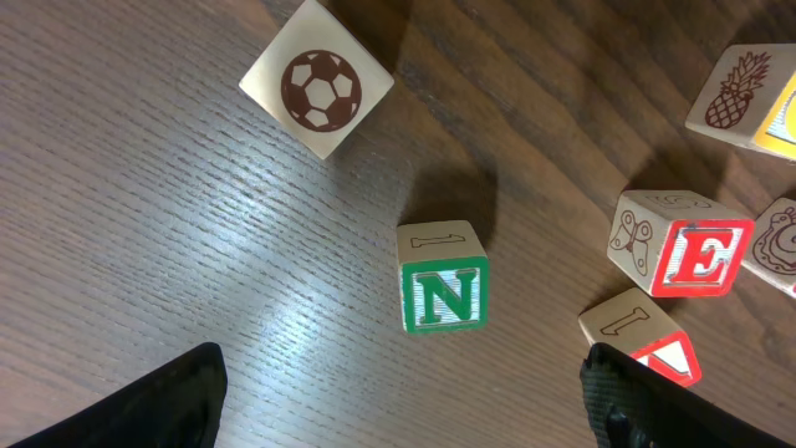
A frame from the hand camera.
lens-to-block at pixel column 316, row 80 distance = 10.7cm
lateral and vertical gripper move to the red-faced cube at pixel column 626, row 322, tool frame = 9.3cm right / 3.6cm down
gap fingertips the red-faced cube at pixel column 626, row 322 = 11.6cm
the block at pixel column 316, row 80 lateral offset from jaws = 2.2cm left
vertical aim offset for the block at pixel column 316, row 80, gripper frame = 5.9cm up
